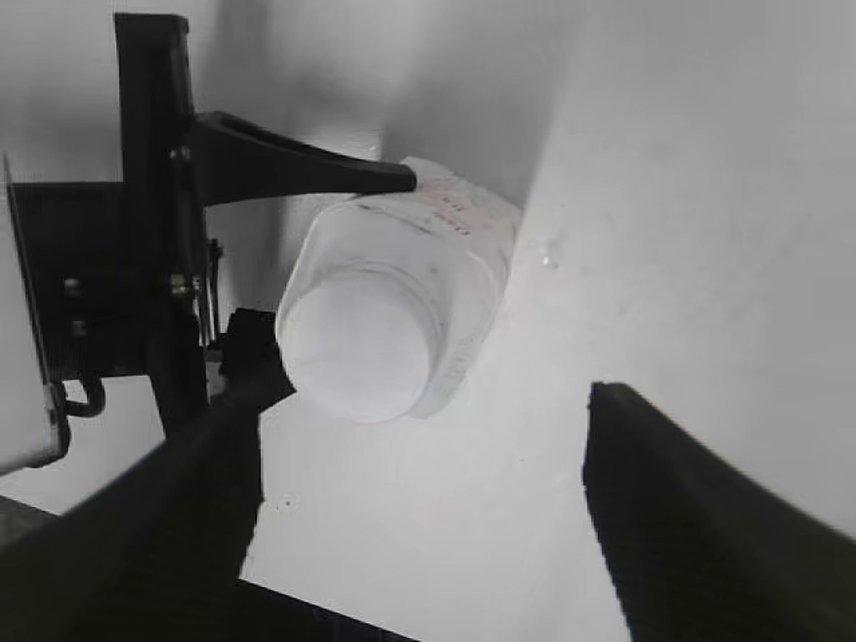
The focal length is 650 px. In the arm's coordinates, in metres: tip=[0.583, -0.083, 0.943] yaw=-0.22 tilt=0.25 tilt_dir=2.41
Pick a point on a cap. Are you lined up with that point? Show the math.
Cap: at (359, 341)
Where the gripper would land: (470, 322)
Offset right in the picture ≈ -0.025 m
Offset up in the picture ≈ 0.002 m
Picture right, in the arm's axes = (cos(yaw), sin(yaw)) = (cos(-0.22), sin(-0.22)) = (0.976, -0.218)
Picture up, in the arm's axes = (-sin(yaw), cos(yaw)) = (0.218, 0.976)
Move = offset right × picture right + offset up × picture up = -0.025 × (0.976, -0.218) + 0.002 × (0.218, 0.976) = (-0.024, 0.007) m
Target = tip + move = (0.583, -0.083) + (-0.024, 0.007) = (0.559, -0.076) m
Distance to move = √((-0.024)² + 0.007²) = 0.025 m
Lined up (within 0.02 m)? 0.025 ≥ 0.02, so no
